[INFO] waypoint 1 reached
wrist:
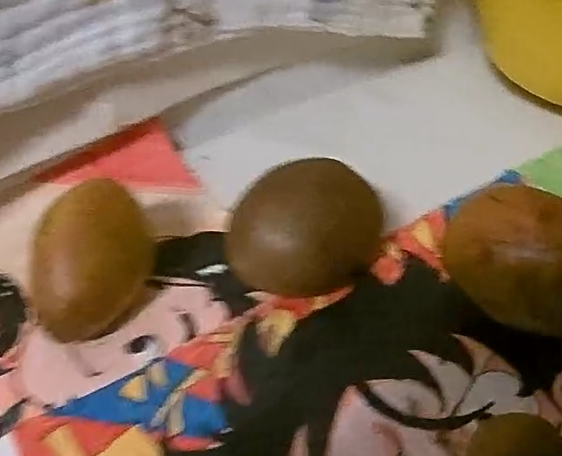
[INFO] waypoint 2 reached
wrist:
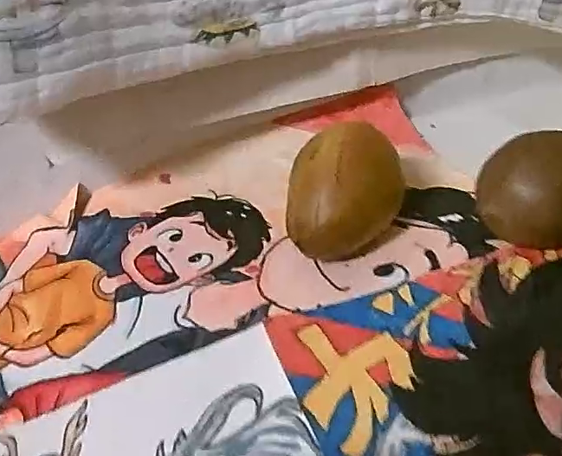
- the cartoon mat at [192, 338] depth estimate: 27 centimeters
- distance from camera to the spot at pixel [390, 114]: 39 centimeters
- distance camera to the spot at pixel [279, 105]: 38 centimeters
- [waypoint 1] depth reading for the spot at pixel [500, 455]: 17 centimeters
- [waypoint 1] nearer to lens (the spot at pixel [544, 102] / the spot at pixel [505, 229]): The spot at pixel [505, 229]
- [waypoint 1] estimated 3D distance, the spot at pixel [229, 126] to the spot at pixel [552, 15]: 19 centimeters
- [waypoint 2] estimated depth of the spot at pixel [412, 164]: 36 centimeters
